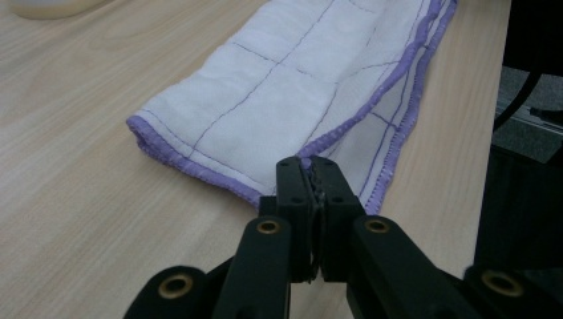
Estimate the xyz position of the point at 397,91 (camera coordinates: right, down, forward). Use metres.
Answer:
(0.072, -0.042, 0.176)

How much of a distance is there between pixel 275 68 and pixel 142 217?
0.384ft

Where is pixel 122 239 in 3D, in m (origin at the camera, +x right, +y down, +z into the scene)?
(-0.066, 0.034, 0.120)

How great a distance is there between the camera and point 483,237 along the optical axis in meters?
0.218

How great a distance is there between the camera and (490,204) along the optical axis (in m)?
0.238

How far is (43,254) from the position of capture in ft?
0.376

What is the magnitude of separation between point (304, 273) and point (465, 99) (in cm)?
17.3

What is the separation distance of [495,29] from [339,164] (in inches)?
8.68

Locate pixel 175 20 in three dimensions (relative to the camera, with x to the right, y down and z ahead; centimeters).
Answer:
(-8.0, -10.6, 22.0)

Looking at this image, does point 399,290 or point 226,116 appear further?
point 226,116

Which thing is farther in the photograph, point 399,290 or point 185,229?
point 185,229

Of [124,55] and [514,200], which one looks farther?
[514,200]

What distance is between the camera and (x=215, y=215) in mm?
128

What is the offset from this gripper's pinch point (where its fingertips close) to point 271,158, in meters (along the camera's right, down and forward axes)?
(-0.015, -0.007, 0.020)

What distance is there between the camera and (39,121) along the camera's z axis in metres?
0.155

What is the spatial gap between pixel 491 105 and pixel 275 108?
142mm

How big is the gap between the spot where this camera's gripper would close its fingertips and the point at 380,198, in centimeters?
3.9

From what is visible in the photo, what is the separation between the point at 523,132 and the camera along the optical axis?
3.192 ft

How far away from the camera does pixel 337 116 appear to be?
15.0 centimetres

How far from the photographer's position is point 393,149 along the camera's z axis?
154 mm

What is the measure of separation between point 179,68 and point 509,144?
111.4cm

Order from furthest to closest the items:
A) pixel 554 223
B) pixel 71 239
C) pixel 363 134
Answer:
pixel 554 223, pixel 363 134, pixel 71 239

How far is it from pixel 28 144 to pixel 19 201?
3.5cm

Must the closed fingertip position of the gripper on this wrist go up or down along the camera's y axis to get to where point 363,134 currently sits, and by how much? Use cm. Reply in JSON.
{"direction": "up", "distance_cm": 1.9}

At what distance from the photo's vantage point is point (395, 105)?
0.170 meters

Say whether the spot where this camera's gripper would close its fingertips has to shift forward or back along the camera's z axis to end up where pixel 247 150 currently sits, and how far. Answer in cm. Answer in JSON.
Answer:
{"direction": "forward", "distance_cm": 2.5}

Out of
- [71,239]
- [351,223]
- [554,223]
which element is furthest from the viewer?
[554,223]
